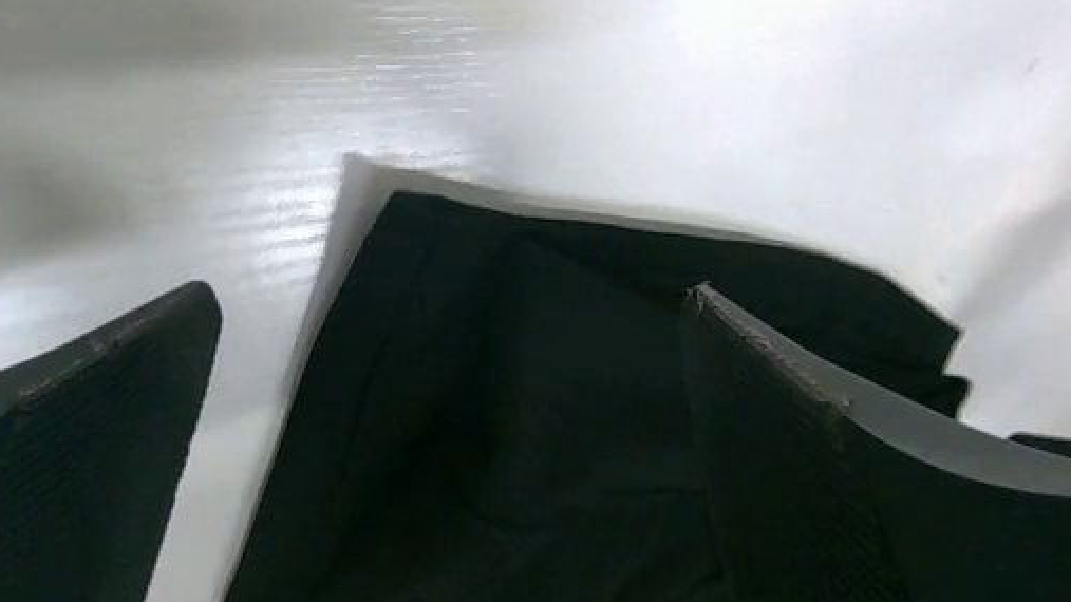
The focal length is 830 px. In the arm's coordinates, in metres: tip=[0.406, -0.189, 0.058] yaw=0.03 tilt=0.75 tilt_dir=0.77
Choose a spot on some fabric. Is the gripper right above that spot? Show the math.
Fabric: pixel (484, 527)
Where the gripper would land: (337, 215)
Gap right in the picture ≈ 0.031 m
Gap up in the picture ≈ -0.097 m
Picture right, in the arm's axes = (cos(yaw), sin(yaw)) = (cos(0.03), sin(0.03)) = (1.000, 0.030)
Picture up, in the arm's axes = (-sin(yaw), cos(yaw)) = (-0.030, 1.000)
Move = gap right × picture right + gap up × picture up = 0.031 × (1.000, 0.030) + (-0.097) × (-0.030, 1.000) = (0.034, -0.096) m
Goal = tip + move = (0.406, -0.189) + (0.034, -0.096) = (0.440, -0.285) m
Distance to move = √(0.034² + (-0.096)²) = 0.102 m
Lined up (within 0.02 m)? 0.102 ≥ 0.02, so no
